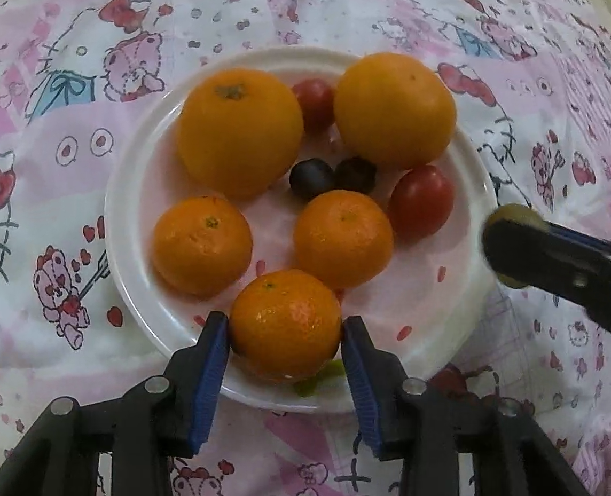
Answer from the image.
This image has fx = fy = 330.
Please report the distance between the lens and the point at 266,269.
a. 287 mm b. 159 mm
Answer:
b.
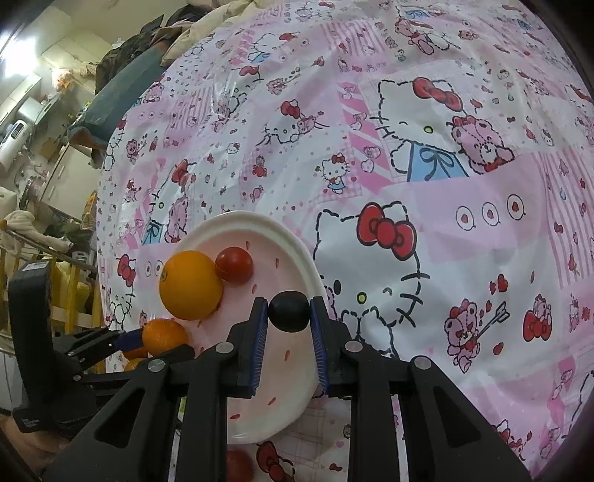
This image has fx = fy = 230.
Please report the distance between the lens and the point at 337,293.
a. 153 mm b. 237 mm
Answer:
a.
